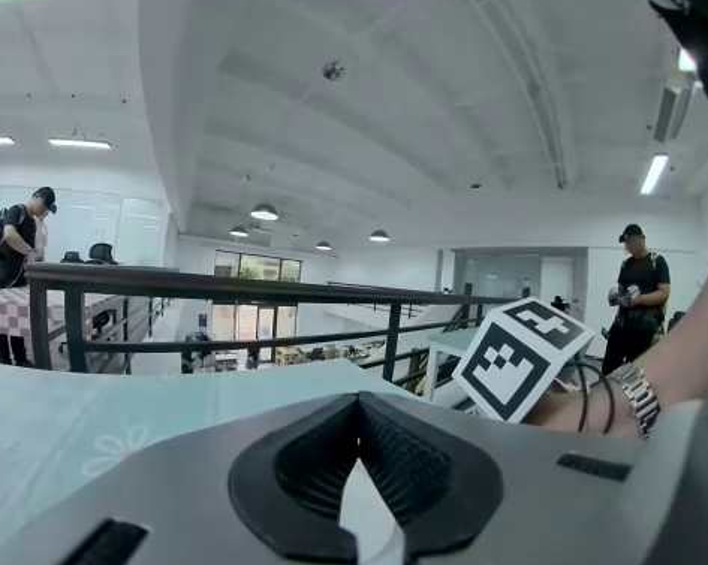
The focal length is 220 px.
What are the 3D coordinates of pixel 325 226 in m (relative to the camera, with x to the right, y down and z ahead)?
(-0.845, -1.670, 6.550)

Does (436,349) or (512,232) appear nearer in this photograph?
(436,349)

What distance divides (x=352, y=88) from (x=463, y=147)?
2155 millimetres

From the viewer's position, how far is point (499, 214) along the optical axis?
4.601m

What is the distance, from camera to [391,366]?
125.6 centimetres

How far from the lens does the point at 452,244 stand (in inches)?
209.96

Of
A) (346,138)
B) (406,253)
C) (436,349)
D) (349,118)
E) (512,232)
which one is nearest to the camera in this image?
(436,349)

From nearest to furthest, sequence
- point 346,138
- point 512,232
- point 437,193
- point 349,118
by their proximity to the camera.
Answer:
point 349,118, point 346,138, point 512,232, point 437,193

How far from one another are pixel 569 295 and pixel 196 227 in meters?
9.402

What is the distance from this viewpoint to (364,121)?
3.044 metres

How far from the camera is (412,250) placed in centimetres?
610.3

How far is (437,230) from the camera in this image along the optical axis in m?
5.550

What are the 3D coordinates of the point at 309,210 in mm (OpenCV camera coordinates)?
(-1245, -2015, 6032)

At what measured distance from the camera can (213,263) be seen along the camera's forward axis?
5.323 metres

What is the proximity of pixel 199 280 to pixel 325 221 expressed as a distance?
6.061 metres

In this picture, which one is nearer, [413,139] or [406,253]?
[413,139]

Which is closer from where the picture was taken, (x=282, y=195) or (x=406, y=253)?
(x=282, y=195)

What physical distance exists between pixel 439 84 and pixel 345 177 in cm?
268.8

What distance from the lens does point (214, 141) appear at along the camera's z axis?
10.445ft

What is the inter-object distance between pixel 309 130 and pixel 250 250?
3.621m

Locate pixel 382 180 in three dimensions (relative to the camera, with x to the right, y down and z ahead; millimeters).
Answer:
(628, -2300, 4769)

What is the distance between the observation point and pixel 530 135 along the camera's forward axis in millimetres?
2644

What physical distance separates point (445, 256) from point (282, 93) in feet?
17.414
